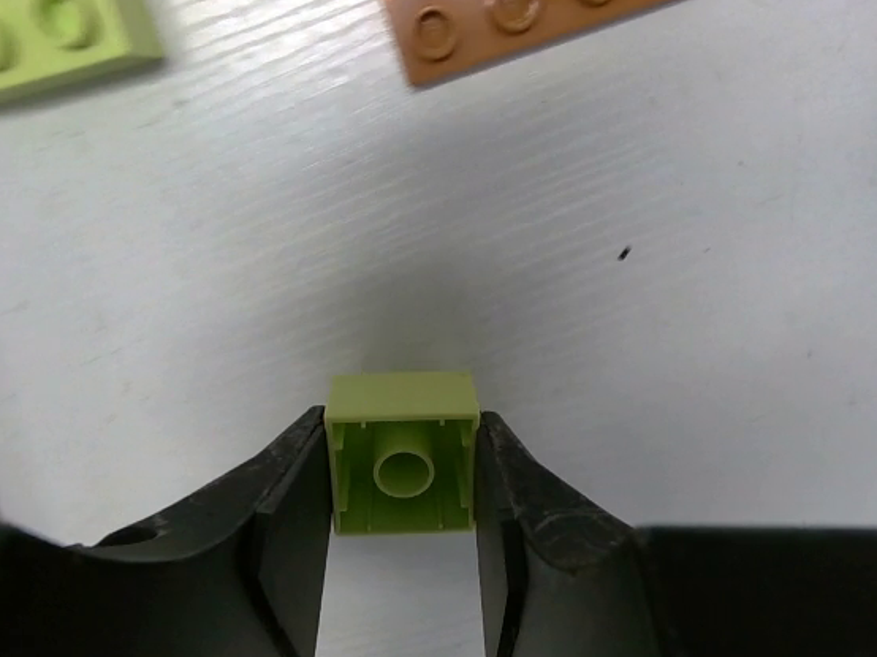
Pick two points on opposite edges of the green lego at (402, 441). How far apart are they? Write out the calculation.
Real size ≈ 3.6 cm
Opposite edges: (400, 374), (406, 531)
Size in pixels = sqrt((406 - 400)^2 + (531 - 374)^2) = 157 px
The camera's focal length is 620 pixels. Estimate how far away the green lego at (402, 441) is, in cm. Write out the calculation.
Distance = focal length * real size / size in pixels = 620 * 3.6 / 157 = 14.2 cm
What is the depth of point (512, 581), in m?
0.081
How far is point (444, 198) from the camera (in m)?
0.141
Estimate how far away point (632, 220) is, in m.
0.143
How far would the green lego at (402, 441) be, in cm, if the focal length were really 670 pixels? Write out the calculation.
Distance = focal length * real size / size in pixels = 670 * 3.6 / 157 = 15.4 cm
